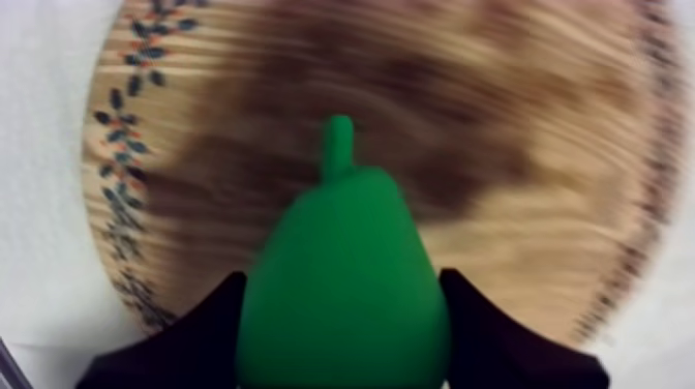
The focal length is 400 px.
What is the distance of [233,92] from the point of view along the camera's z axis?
0.141 meters

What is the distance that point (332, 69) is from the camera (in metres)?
0.143

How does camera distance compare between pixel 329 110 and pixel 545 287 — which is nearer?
pixel 329 110

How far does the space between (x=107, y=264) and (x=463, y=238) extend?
168 millimetres

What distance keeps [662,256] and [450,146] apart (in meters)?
0.177

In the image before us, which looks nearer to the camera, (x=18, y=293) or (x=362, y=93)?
(x=362, y=93)

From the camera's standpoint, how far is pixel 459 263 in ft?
0.606

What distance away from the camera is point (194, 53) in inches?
5.20

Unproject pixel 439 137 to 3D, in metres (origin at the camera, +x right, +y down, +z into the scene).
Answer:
(0.032, -0.024, 0.159)

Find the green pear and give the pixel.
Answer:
(346,274)

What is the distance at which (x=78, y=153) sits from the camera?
0.144 m

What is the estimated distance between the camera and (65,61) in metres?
0.127

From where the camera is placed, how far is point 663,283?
218 mm

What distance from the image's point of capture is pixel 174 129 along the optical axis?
142 millimetres

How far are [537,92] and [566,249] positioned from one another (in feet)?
0.281

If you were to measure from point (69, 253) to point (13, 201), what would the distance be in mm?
42

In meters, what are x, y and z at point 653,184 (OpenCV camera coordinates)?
(0.157, -0.006, 0.173)

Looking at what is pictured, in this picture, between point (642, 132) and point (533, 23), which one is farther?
point (642, 132)
